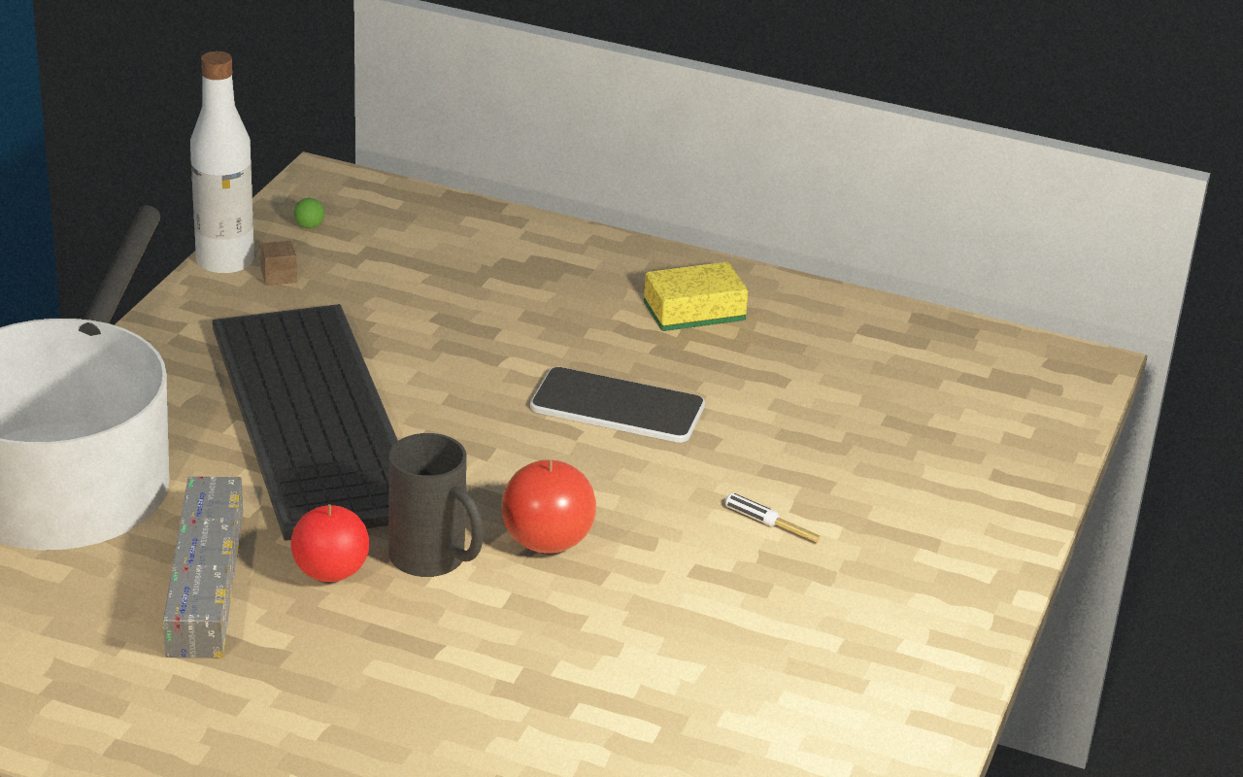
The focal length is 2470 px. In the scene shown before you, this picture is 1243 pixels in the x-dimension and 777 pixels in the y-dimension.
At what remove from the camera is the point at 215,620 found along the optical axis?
6.650 ft

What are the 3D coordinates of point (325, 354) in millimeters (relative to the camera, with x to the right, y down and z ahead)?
(-288, -33, 2406)

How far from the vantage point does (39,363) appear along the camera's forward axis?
89.46 inches

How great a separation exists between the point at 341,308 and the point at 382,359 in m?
0.086

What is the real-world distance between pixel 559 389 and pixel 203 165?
1.434 ft

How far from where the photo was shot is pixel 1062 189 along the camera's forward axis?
262.9 cm

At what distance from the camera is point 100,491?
2.140 metres

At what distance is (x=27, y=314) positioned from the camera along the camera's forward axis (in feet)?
11.857

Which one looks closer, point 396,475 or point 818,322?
point 396,475

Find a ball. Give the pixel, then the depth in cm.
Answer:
(309, 213), 261.8 cm

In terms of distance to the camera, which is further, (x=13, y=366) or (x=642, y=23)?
(x=642, y=23)

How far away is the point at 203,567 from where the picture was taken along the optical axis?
2.084 metres

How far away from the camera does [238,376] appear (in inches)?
93.41

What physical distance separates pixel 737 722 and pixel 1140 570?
1.472 m

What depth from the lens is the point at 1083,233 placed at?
2647 millimetres

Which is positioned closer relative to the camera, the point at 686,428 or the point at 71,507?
the point at 71,507

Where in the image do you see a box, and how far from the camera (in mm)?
[203, 568], 2082 mm

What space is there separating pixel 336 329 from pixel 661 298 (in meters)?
0.327

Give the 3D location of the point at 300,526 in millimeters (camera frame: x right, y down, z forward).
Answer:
(-275, 119, 2117)
